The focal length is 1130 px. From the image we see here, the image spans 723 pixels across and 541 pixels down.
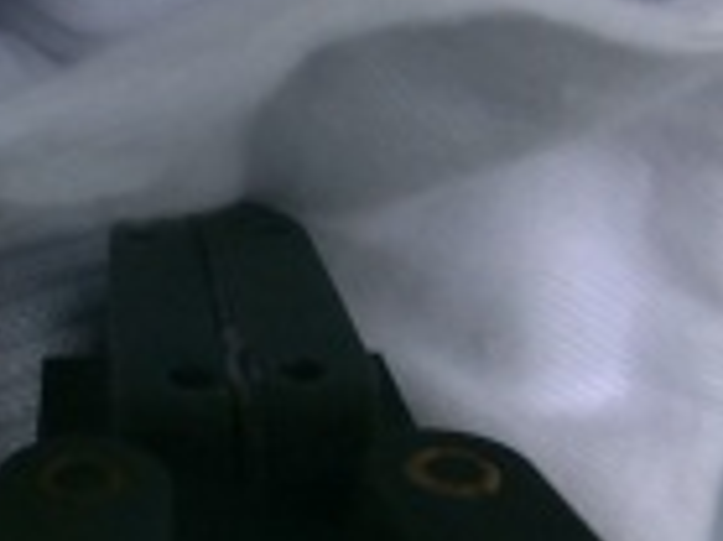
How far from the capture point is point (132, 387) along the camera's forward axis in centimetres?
7.7

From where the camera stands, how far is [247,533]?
0.08 m

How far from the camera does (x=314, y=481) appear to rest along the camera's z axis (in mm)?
79

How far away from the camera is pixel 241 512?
0.259ft

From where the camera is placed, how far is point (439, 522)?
68mm

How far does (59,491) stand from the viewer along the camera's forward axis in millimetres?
66

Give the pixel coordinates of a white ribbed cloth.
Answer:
[527, 49]
